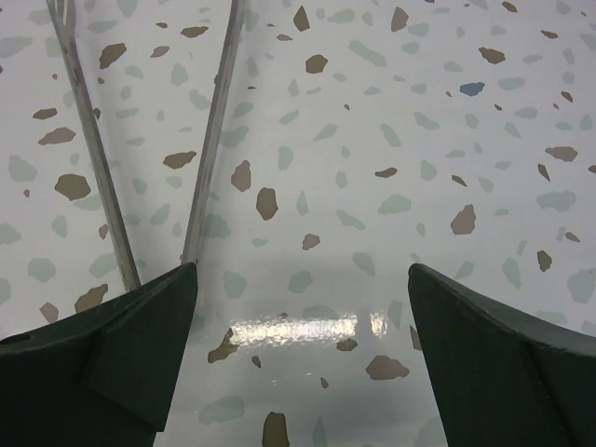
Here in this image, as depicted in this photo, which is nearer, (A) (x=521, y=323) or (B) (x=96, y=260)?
(A) (x=521, y=323)

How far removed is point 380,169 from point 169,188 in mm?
126

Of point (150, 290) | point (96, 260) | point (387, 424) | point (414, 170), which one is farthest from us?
point (414, 170)

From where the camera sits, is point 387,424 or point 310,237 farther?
point 310,237

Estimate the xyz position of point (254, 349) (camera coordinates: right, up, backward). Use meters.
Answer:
(-0.025, -0.059, -0.181)

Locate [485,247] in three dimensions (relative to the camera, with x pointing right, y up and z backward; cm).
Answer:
(10.3, -1.0, -20.9)

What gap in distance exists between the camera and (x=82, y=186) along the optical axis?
209 millimetres

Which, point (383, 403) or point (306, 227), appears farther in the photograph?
point (306, 227)

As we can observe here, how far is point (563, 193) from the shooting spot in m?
0.23

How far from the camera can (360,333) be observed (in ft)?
0.61

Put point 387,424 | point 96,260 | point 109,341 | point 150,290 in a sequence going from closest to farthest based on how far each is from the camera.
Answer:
point 109,341 → point 150,290 → point 387,424 → point 96,260

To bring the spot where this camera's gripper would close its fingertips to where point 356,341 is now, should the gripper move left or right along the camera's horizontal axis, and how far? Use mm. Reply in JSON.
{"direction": "right", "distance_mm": 27}

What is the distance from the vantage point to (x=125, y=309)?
9.5 cm

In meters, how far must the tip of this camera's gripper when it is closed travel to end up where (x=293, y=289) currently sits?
0.05

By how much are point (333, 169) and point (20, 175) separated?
18.3cm

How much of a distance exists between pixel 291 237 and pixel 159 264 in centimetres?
7.2

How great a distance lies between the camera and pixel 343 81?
250 mm

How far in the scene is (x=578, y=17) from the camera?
11.39 inches

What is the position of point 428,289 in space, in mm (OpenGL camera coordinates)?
(43, -21, -127)

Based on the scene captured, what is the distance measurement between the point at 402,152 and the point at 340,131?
0.04 meters

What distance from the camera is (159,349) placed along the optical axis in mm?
112

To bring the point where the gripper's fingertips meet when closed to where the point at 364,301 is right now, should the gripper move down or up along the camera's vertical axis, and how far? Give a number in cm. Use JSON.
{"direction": "down", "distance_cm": 2.0}

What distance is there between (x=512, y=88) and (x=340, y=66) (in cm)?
12.3

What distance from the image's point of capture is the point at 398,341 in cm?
18.6

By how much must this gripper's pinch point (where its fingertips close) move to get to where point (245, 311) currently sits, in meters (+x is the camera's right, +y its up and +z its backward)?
(-0.029, -0.024, -0.038)

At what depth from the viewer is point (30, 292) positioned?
0.607ft
